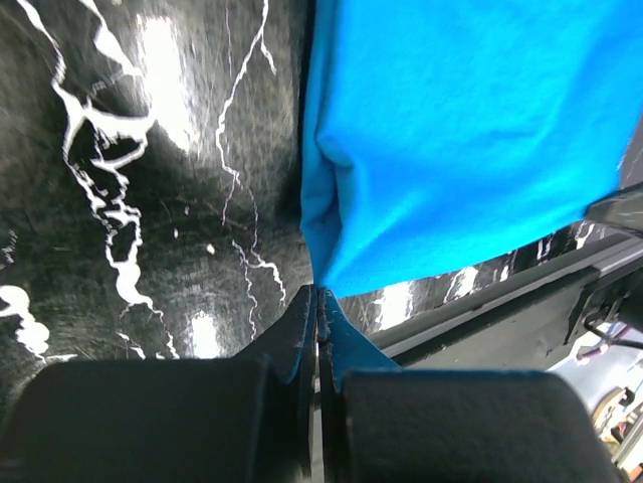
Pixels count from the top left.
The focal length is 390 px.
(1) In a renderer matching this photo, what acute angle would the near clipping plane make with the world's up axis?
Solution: 48°
